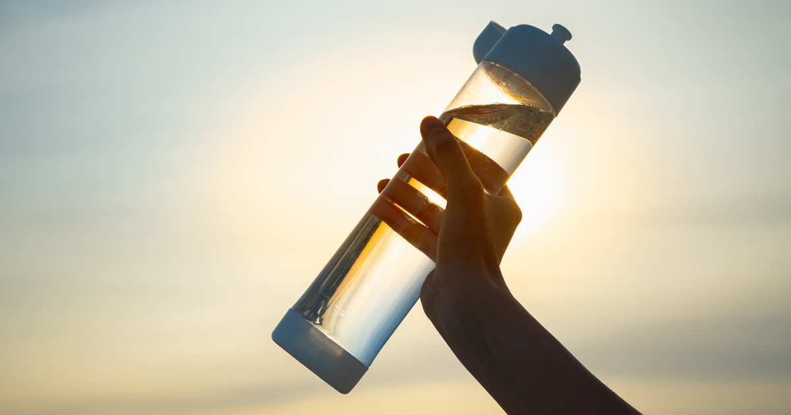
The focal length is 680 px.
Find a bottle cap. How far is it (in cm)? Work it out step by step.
Position in the image: (533, 58)
Opposite edges: (482, 31), (579, 82)
Span in the image = √((579 - 482)² + (82 - 31)²) = 110 px
Physical span ≈ 7.2 cm
Distance from the camera = focal length × physical span / span in the image = 680 × 7.2 / 110 = 44.5 cm
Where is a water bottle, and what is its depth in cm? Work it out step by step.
Position in the image: (386, 246)
Opposite edges: (307, 366), (560, 27)
Span in the image = √((560 - 307)² + (366 - 27)²) = 423 px
Physical span ≈ 28.8 cm
Distance from the camera = focal length × physical span / span in the image = 680 × 28.8 / 423 = 46.3 cm
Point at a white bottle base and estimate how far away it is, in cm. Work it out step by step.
Position in the image: (318, 352)
Opposite edges: (279, 323), (356, 382)
Span in the image = √((356 - 279)² + (382 - 323)²) = 97 px
Physical span ≈ 6.1 cm
Distance from the camera = focal length × physical span / span in the image = 680 × 6.1 / 97 = 42.8 cm
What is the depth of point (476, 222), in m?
0.414
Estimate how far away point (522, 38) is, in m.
0.448
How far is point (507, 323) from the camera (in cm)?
39.1
